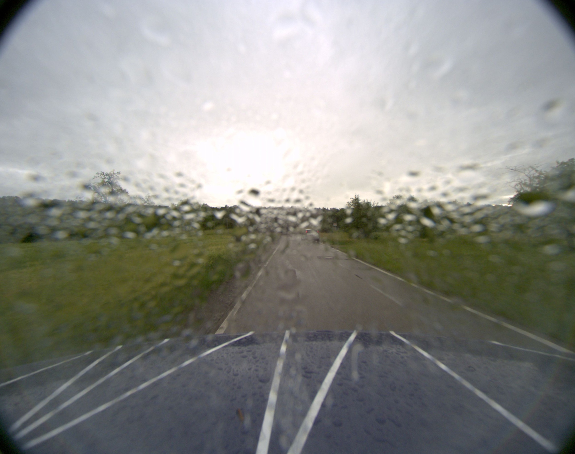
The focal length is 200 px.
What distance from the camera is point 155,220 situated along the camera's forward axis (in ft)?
210

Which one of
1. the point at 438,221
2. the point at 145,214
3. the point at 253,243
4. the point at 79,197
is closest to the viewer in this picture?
the point at 253,243

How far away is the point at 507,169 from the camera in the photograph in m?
29.4

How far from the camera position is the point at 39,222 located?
29673 mm

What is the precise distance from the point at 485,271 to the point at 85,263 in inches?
582

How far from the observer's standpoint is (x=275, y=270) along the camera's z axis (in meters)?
8.16

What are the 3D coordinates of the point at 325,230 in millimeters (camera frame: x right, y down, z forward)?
(7840, 364, 43269)

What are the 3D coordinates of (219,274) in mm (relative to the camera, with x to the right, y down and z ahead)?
(-2148, 1413, 6273)

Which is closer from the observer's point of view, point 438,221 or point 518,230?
point 438,221

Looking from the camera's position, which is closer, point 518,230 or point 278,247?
point 278,247

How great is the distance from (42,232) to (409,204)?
315 ft

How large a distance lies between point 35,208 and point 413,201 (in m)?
97.3

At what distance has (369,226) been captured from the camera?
25.9 metres

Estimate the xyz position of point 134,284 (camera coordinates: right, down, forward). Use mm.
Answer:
(-3500, 1244, 4577)

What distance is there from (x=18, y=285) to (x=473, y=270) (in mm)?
11536

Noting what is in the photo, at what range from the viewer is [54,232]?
30.7 m

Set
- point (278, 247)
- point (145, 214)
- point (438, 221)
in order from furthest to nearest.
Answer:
point (145, 214) > point (438, 221) > point (278, 247)

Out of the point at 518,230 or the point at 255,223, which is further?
the point at 255,223

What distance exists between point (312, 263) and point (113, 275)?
7.62 metres

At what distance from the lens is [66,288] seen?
409 cm

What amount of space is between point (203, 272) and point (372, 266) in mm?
7249

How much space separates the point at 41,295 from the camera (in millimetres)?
3638

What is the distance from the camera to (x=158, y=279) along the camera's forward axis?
194 inches
